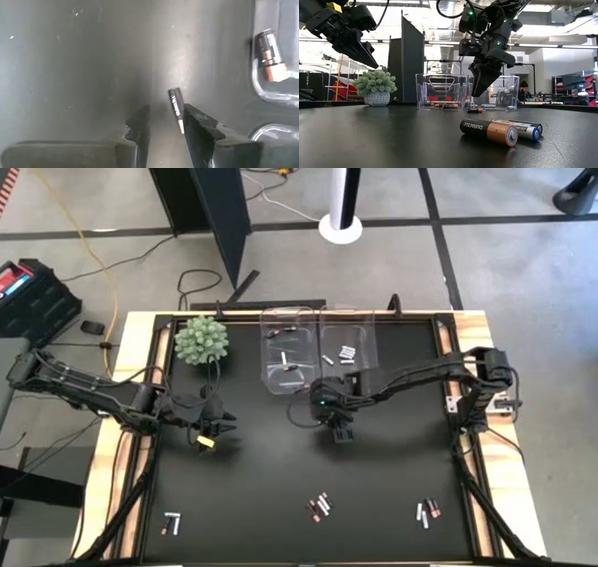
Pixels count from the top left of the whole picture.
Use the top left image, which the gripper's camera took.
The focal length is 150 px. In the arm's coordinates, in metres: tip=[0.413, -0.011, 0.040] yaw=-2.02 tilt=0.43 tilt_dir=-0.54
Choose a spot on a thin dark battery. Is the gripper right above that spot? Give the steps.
Thin dark battery: pixel (176, 109)
Going straight down, the gripper lands at: (160, 106)
Offset right in the image ≈ 0.016 m
Offset up in the image ≈ -0.003 m
Image right, in the arm's axes = (cos(yaw), sin(yaw)) = (cos(-2.02), sin(-2.02)) = (-0.434, -0.901)
Image up, in the arm's axes = (-sin(yaw), cos(yaw)) = (0.901, -0.434)
Move = offset right × image right + offset up × image up = 0.016 × (-0.434, -0.901) + (-0.003) × (0.901, -0.434) = (-0.010, -0.013) m
Goal = tip + move = (0.413, -0.011) + (-0.010, -0.013) = (0.403, -0.024) m
Distance to move = √((-0.010)² + (-0.013)²) = 0.016 m
Lined up (within 0.02 m)? 0.016 < 0.02, so yes
